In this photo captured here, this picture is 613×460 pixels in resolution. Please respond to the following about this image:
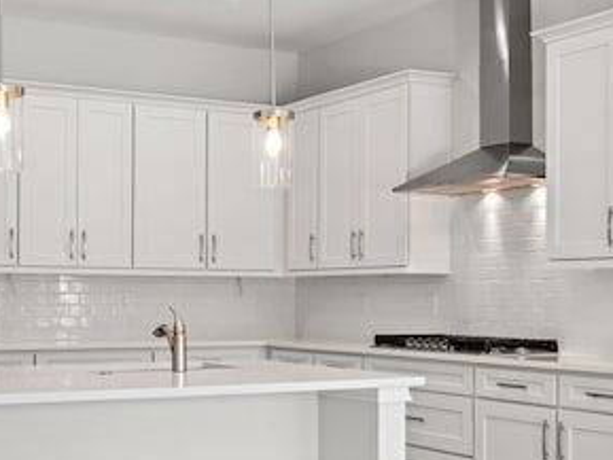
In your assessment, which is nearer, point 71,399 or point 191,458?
point 71,399

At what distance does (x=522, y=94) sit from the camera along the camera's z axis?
5.77 m

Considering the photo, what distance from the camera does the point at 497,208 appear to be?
603 centimetres

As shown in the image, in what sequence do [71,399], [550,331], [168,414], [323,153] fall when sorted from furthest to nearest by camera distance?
[323,153] → [550,331] → [168,414] → [71,399]

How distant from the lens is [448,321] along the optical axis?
6.30 m

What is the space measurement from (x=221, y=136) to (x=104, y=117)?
82 centimetres

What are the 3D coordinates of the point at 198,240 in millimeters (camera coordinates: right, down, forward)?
(-685, 67, 6983)

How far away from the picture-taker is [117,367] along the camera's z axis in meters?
4.17

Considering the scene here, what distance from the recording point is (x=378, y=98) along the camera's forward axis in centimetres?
644

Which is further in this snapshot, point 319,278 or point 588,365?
point 319,278

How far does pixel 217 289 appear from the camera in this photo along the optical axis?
742 cm

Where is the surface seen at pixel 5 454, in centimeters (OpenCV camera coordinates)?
(-96, 72, 343)

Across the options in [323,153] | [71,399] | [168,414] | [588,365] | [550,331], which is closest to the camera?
[71,399]

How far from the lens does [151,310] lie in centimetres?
716

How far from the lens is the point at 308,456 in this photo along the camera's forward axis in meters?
4.05

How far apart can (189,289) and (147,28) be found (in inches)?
67.3

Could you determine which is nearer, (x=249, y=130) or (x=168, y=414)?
(x=168, y=414)

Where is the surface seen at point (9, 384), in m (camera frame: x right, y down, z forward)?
(-0.90, 0.47, 3.28)

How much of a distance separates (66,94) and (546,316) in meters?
3.02

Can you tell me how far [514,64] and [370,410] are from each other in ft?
8.42

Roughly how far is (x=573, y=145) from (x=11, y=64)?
137 inches

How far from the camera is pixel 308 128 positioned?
23.0 feet

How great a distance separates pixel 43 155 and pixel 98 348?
1182 mm
